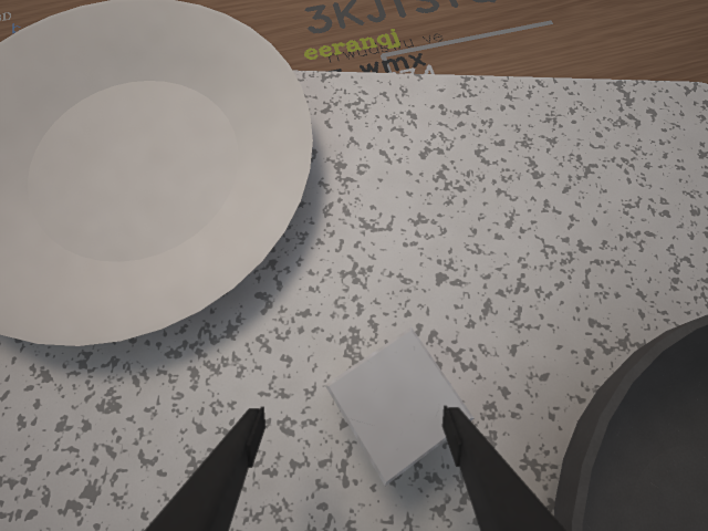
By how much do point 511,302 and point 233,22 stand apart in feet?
0.704

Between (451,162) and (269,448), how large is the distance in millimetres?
173

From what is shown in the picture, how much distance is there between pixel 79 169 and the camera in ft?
0.627

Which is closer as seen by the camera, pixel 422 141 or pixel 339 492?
pixel 339 492

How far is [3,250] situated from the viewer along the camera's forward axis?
0.559ft

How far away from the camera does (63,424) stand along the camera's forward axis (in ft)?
0.522

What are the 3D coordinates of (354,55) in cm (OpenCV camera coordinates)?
(0.0, -13.1, 22.2)

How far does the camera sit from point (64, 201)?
0.609 feet

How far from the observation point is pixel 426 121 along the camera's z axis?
20.9 centimetres

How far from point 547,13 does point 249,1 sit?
19.6 cm

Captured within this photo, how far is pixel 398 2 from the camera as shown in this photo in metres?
0.235

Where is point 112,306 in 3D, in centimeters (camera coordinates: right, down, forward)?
(-10.8, 1.9, 15.9)

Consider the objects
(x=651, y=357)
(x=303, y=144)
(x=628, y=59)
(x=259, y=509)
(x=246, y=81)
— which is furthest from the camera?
(x=628, y=59)

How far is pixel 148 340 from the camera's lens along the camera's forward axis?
0.558 feet

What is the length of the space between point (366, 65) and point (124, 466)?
24.6 cm

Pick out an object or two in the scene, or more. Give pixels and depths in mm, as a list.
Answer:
- plate [139,167]: 192 mm
- block [396,404]: 127 mm

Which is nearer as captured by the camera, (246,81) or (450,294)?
(450,294)

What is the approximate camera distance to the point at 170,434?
15.9 centimetres
